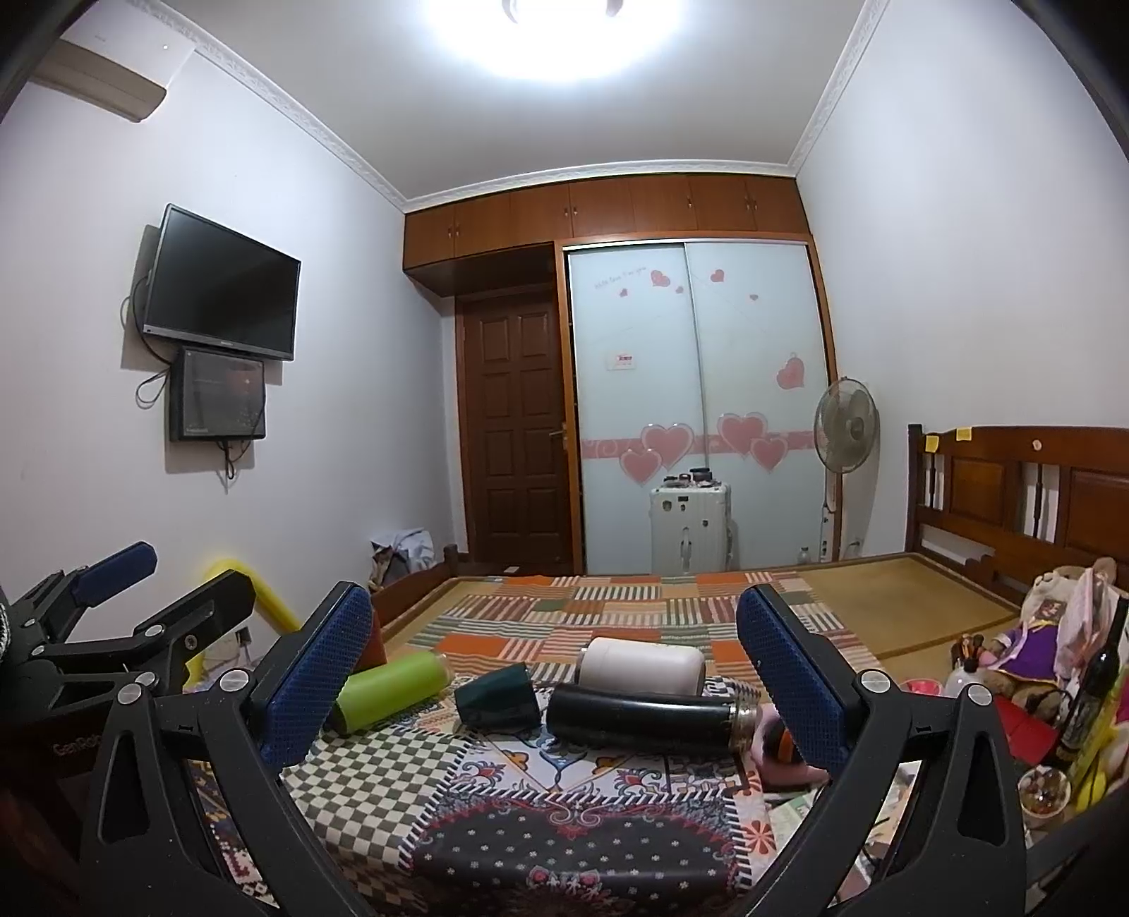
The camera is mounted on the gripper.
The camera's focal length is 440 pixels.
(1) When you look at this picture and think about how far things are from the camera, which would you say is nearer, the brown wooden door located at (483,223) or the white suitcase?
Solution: white suitcase
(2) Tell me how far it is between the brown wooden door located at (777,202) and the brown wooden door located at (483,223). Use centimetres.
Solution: 181.1
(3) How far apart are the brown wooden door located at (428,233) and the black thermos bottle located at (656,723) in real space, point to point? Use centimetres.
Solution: 284.6
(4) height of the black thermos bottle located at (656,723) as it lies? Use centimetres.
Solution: 6.0
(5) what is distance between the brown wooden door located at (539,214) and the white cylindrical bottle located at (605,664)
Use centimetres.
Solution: 252.9
